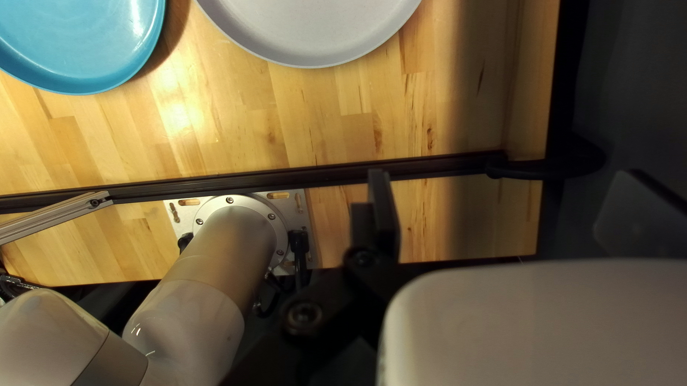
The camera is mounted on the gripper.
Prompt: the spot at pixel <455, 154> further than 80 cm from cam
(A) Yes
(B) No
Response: B

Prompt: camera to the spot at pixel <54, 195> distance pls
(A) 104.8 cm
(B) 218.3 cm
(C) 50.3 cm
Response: C

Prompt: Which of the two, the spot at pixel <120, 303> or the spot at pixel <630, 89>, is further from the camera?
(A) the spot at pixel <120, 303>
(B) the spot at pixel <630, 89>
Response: A

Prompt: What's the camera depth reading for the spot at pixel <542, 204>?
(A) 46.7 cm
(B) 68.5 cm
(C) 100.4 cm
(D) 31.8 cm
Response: A

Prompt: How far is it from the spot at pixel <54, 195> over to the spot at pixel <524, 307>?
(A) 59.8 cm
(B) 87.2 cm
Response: A

